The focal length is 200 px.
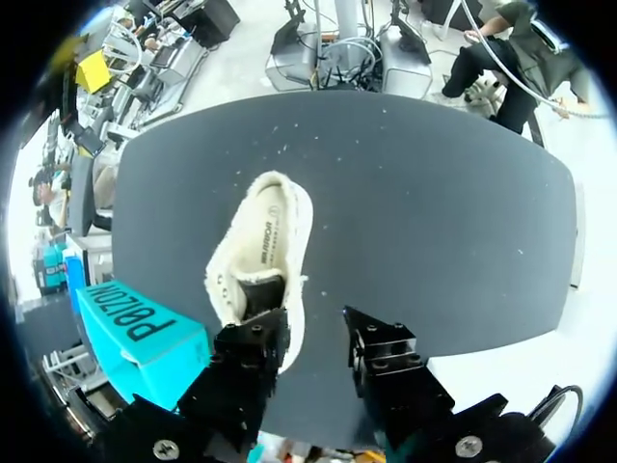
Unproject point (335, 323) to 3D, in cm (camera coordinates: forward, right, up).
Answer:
(25.5, 2.7, -11.5)

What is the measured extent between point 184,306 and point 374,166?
0.39m

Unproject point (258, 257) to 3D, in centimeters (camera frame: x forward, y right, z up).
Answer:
(24.3, -6.8, -2.4)

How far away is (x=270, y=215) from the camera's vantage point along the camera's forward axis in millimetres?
239

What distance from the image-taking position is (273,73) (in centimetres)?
73.4

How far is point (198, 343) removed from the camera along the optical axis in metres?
0.27

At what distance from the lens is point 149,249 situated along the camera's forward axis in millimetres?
322

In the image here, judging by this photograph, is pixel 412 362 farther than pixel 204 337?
No

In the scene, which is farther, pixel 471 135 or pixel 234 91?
pixel 234 91

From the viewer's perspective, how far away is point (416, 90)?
0.70 metres

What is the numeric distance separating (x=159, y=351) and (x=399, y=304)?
340mm

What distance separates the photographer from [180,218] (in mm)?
298

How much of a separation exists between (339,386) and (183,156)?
475 mm

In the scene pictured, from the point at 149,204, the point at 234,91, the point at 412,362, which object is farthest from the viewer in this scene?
the point at 234,91

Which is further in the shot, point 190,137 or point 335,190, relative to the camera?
point 190,137

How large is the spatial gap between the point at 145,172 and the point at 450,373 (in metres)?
0.67

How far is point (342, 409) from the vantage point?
25.9 centimetres

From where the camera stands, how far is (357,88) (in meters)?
0.81

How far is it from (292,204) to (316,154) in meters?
0.09

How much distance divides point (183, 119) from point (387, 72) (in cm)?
84.2

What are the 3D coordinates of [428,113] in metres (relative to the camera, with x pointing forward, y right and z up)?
(0.216, 0.161, 0.176)

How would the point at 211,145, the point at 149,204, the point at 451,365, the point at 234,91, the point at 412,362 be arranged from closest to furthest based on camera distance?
1. the point at 412,362
2. the point at 451,365
3. the point at 211,145
4. the point at 149,204
5. the point at 234,91

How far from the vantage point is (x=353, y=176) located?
0.795ft
